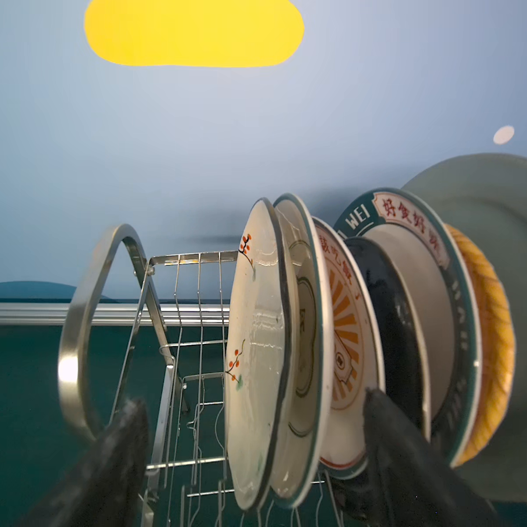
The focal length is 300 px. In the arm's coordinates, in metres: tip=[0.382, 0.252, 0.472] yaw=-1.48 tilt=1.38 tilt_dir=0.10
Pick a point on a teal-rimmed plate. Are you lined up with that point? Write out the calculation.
Teal-rimmed plate: pixel (426, 273)
Where the gripper would land if lowered straight down: (250, 508)
Error right in the image ≈ 0.115 m
Error up in the image ≈ 0.094 m
Image right, in the arm's axes = (cos(yaw), sin(yaw)) = (cos(-1.48), sin(-1.48)) = (0.091, -0.996)
Image up, in the arm's axes = (-sin(yaw), cos(yaw)) = (0.996, 0.091)
Move = error right * image right + error up * image up = 0.115 * (0.091, -0.996) + 0.094 * (0.996, 0.091) = (0.104, -0.106) m
New position = tip + move = (0.382, 0.252) + (0.104, -0.106) = (0.486, 0.146) m
Distance to move = sqrt(0.104^2 + (-0.106)^2) = 0.148 m
Lined up (within 0.02 m)? 0.148 >= 0.02, so no
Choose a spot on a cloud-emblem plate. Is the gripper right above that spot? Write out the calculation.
Cloud-emblem plate: pixel (303, 319)
Where the gripper would land if lowered straight down: (250, 508)
Error right in the image ≈ 0.032 m
Error up in the image ≈ 0.060 m
Image right, in the arm's axes = (cos(yaw), sin(yaw)) = (cos(-1.48), sin(-1.48)) = (0.091, -0.996)
Image up, in the arm's axes = (-sin(yaw), cos(yaw)) = (0.996, 0.091)
Move = error right * image right + error up * image up = 0.032 * (0.091, -0.996) + 0.060 * (0.996, 0.091) = (0.063, -0.026) m
New position = tip + move = (0.382, 0.252) + (0.063, -0.026) = (0.445, 0.226) m
Distance to move = sqrt(0.063^2 + (-0.026)^2) = 0.068 m
Lined up (within 0.02 m)? 0.068 >= 0.02, so no
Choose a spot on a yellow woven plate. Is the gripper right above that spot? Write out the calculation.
Yellow woven plate: pixel (489, 341)
Where the gripper would land if lowered straight down: (250, 508)
Error right in the image ≈ 0.139 m
Error up in the image ≈ 0.057 m
Image right, in the arm's axes = (cos(yaw), sin(yaw)) = (cos(-1.48), sin(-1.48)) = (0.091, -0.996)
Image up, in the arm's axes = (-sin(yaw), cos(yaw)) = (0.996, 0.091)
Move = error right * image right + error up * image up = 0.139 * (0.091, -0.996) + 0.057 * (0.996, 0.091) = (0.069, -0.133) m
New position = tip + move = (0.382, 0.252) + (0.069, -0.133) = (0.451, 0.119) m
Distance to move = sqrt(0.069^2 + (-0.133)^2) = 0.150 m
Lined up (within 0.02 m)? 0.150 >= 0.02, so no
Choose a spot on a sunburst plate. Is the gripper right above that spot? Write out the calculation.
Sunburst plate: pixel (349, 328)
Where the gripper would land if lowered straight down: (250, 508)
Error right in the image ≈ 0.064 m
Error up in the image ≈ 0.071 m
Image right, in the arm's axes = (cos(yaw), sin(yaw)) = (cos(-1.48), sin(-1.48)) = (0.091, -0.996)
Image up, in the arm's axes = (-sin(yaw), cos(yaw)) = (0.996, 0.091)
Move = error right * image right + error up * image up = 0.064 * (0.091, -0.996) + 0.071 * (0.996, 0.091) = (0.077, -0.057) m
New position = tip + move = (0.382, 0.252) + (0.077, -0.057) = (0.459, 0.195) m
Distance to move = sqrt(0.077^2 + (-0.057)^2) = 0.096 m
Lined up (within 0.02 m)? 0.096 >= 0.02, so no
